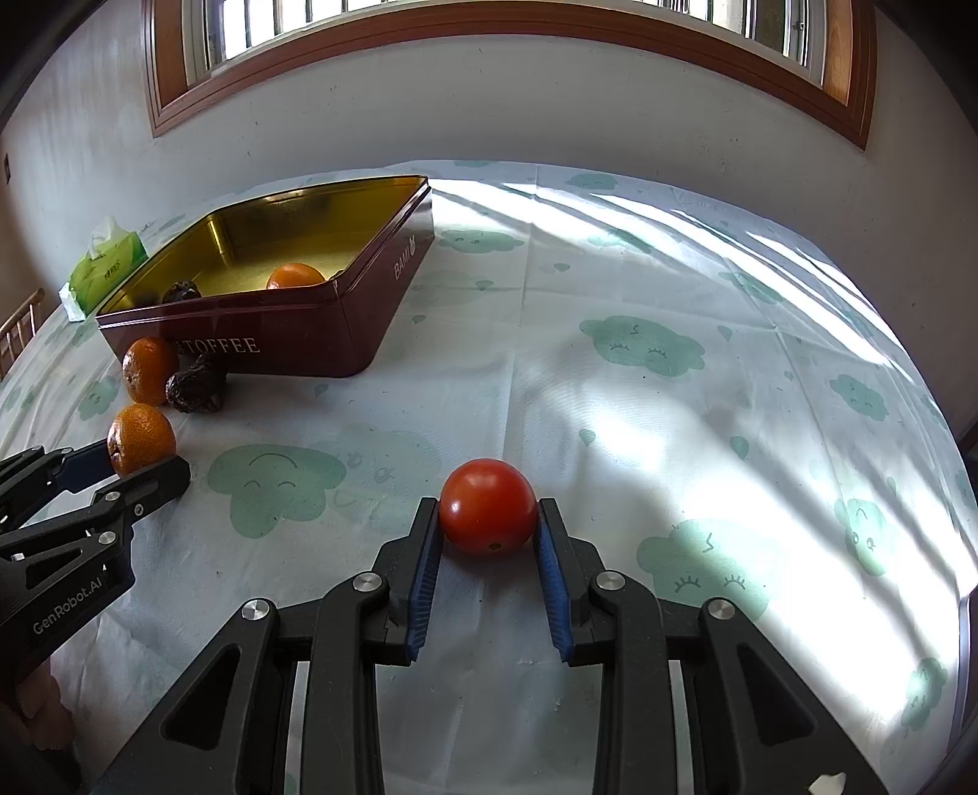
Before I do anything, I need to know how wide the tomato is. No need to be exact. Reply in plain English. It's about 0.03 m across.
